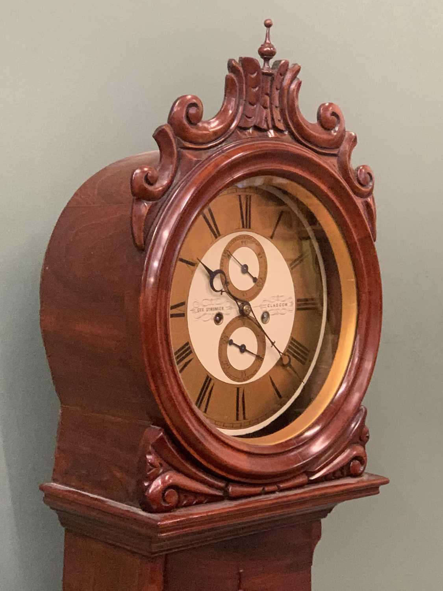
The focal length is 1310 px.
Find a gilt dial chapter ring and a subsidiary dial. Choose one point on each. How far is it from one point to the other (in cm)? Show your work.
Gilt dial chapter ring: pixel (241, 348), depth ~ 163.6 cm
Subsidiary dial: pixel (244, 266), depth ~ 163.2 cm
Gap across the image ~ 10.2 cm
Depth gap = 163.6 - 163.2 = 0.4 cm
Total distance = sqrt(gap across the image**2 + depth gap**2) = sqrt(10.2**2 + 0.4**2) = 10.2 cm
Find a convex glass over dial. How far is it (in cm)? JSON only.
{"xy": [256, 307], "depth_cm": 164.8}
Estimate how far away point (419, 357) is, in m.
2.092
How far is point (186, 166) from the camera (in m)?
1.526
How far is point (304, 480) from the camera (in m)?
1.645
